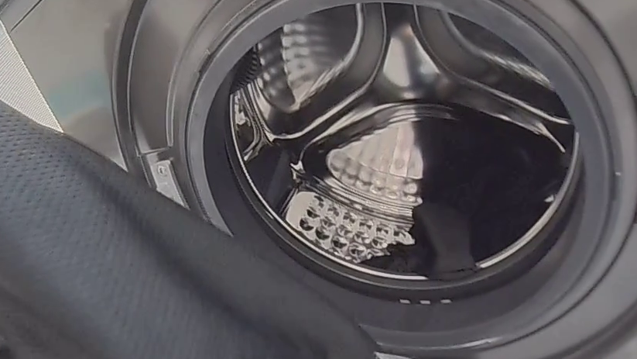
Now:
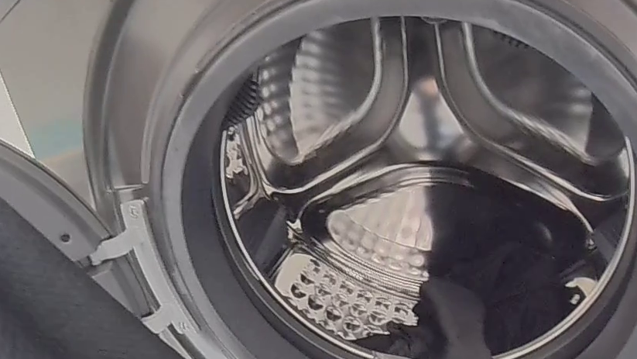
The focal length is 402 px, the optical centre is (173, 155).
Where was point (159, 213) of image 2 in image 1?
[184, 169]
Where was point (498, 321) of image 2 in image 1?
[483, 234]
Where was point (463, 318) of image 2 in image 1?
[451, 234]
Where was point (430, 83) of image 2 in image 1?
[408, 30]
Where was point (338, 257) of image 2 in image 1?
[339, 191]
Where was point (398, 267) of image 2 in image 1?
[394, 196]
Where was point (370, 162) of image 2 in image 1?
[360, 104]
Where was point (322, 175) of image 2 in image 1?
[317, 119]
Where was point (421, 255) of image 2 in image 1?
[414, 183]
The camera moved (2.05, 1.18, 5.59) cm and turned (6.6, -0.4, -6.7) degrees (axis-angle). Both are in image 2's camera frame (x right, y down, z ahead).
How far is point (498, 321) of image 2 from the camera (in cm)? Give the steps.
In image 1: (483, 234)
Lens distortion: too large to triangulate
Depth by eye ≈ 31.4 cm
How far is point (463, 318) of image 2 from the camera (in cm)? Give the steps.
In image 1: (451, 234)
Lens distortion: too large to triangulate
Depth by eye ≈ 29.9 cm
